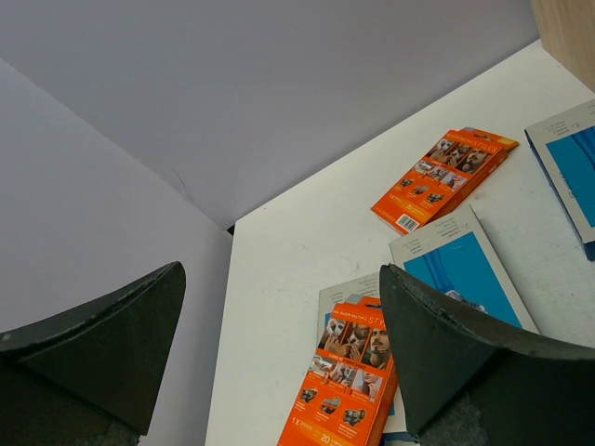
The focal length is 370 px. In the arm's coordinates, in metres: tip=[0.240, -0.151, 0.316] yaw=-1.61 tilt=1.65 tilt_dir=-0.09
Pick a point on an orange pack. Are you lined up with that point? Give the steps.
Orange pack: at (341, 406)
Going straight down, the gripper lands at: (491, 445)
Offset right in the image: about -0.119 m
Offset up in the image: about 0.038 m
Image right, in the arm's axes = (cos(yaw), sin(yaw)) = (cos(-1.61), sin(-1.61)) = (-0.039, -0.999)
Image up, in the arm's axes = (-sin(yaw), cos(yaw)) = (0.999, -0.039)
Move = offset right * image right + offset up * image up = -0.119 * (-0.039, -0.999) + 0.038 * (0.999, -0.039) = (0.043, 0.117) m
Target = tip + move = (0.240, -0.151) + (0.043, 0.117) = (0.283, -0.034) m
Distance to move = sqrt(0.043^2 + 0.117^2) = 0.125 m
Lined up (within 0.02 m)? 0.125 >= 0.02, so no
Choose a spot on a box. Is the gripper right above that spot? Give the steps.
Box: at (562, 139)
Going straight down, the gripper lands at: (491, 445)
Offset right in the image: about 0.187 m
Offset up in the image: about 0.279 m
Image right, in the arm's axes = (cos(yaw), sin(yaw)) = (cos(-1.61), sin(-1.61)) = (-0.039, -0.999)
Image up, in the arm's axes = (-sin(yaw), cos(yaw)) = (0.999, -0.039)
Move = offset right * image right + offset up * image up = 0.187 * (-0.039, -0.999) + 0.279 * (0.999, -0.039) = (0.271, -0.198) m
Target = tip + move = (0.240, -0.151) + (0.271, -0.198) = (0.511, -0.349) m
Distance to move = sqrt(0.271^2 + (-0.198)^2) = 0.336 m
Lined up (within 0.02 m)? 0.336 >= 0.02, so no
